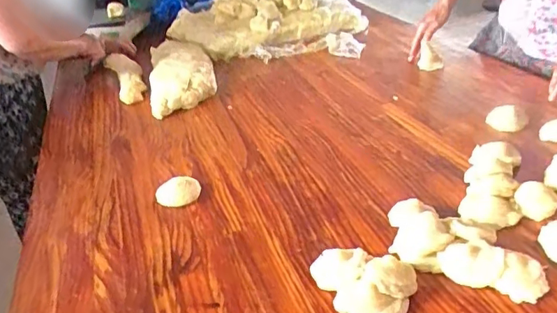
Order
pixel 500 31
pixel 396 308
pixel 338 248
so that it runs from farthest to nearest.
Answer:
pixel 500 31, pixel 338 248, pixel 396 308

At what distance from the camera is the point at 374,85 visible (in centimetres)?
130.1

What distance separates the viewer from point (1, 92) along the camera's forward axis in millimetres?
1429

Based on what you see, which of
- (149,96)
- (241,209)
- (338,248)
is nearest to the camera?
(338,248)

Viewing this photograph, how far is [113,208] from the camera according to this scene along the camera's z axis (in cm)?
99.1

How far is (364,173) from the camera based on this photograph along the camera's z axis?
999mm

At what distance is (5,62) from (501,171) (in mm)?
1290

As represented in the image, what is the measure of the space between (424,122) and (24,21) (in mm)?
1094

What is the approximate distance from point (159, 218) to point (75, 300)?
0.689 ft

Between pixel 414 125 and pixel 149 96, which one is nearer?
pixel 414 125

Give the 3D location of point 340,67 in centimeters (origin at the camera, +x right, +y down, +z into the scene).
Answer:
(18.2, -26.3, 149.2)

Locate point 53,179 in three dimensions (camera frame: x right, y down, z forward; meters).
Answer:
(-0.500, 0.051, 1.128)

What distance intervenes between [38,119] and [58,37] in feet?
0.827

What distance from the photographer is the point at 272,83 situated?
4.774 feet

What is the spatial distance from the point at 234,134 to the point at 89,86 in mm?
615

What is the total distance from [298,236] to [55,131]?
2.786ft

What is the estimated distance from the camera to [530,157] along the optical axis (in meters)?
0.977

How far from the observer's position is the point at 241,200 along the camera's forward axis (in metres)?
0.948

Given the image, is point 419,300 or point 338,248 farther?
point 338,248

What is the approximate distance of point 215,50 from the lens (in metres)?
1.589

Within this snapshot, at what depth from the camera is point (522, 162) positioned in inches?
38.47

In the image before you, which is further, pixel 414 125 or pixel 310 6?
pixel 310 6

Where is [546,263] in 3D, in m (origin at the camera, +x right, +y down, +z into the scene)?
(0.385, 0.154, 0.725)
